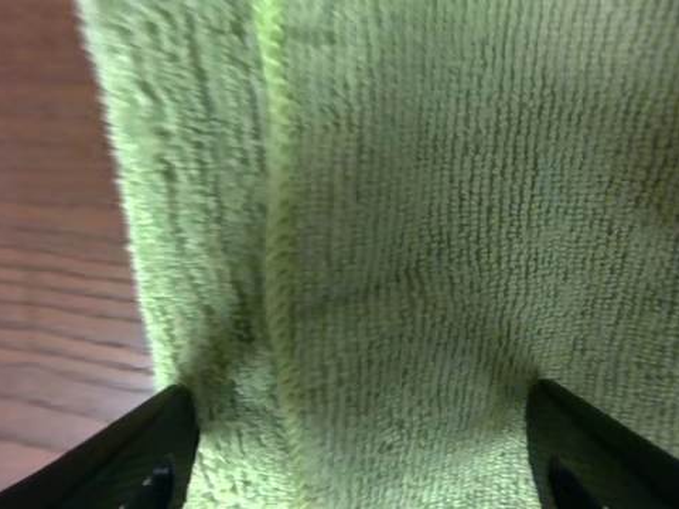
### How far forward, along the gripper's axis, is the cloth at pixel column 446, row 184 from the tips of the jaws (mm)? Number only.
25

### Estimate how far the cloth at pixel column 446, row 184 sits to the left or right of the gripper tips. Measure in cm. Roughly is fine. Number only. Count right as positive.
2

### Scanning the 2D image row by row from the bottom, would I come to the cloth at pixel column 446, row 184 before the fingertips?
no

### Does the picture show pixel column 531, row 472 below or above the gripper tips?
below

